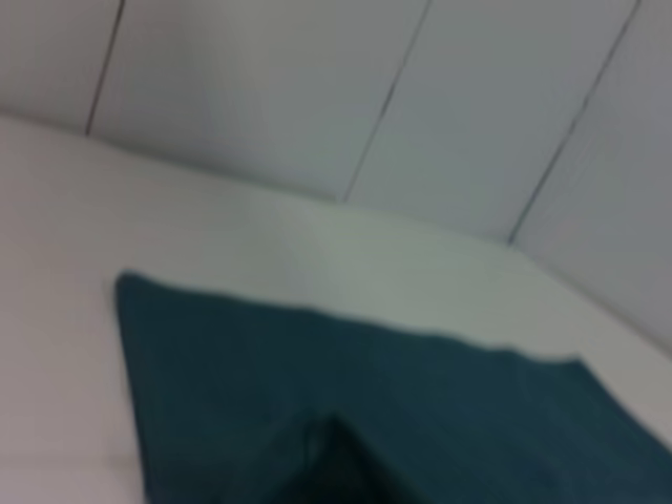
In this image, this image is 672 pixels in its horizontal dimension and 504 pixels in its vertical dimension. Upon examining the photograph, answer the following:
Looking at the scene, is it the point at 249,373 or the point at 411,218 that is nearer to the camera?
the point at 249,373

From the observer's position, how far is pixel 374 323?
0.619m

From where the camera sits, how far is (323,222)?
0.872m

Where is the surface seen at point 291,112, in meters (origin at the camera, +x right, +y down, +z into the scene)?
(-0.054, -0.205, 0.913)

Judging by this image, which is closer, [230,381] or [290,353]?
[230,381]

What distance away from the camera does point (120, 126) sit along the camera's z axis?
2.746 ft

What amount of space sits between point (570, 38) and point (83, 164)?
761 mm

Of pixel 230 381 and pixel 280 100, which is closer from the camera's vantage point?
pixel 230 381

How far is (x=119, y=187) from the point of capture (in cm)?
70.4

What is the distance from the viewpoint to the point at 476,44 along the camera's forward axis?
3.175 ft

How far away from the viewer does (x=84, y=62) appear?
2.585 feet

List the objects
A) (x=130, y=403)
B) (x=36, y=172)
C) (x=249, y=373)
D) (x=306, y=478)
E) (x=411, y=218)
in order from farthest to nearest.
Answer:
(x=411, y=218) → (x=36, y=172) → (x=249, y=373) → (x=130, y=403) → (x=306, y=478)

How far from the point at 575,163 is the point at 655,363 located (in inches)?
15.10

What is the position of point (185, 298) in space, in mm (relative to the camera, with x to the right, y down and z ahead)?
(-117, 34, 523)

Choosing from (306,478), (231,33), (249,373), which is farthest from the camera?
(231,33)

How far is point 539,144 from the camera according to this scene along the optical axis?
3.600ft

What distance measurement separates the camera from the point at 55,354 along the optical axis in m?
0.403

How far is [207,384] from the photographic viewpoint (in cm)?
42.7

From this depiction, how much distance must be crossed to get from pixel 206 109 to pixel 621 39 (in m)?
0.683

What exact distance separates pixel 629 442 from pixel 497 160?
60.3cm

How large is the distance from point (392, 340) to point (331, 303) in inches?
2.88

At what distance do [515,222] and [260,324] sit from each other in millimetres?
751

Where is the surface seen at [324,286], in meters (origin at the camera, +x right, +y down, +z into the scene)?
(-0.004, 0.031, 0.668)
